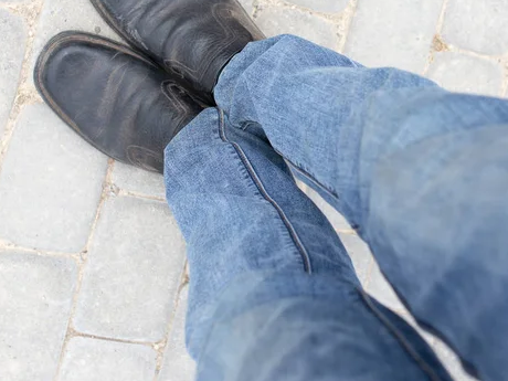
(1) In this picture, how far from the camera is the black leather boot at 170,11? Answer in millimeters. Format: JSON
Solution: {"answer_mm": 1012}
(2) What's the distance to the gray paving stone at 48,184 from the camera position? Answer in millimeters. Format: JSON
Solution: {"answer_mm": 992}
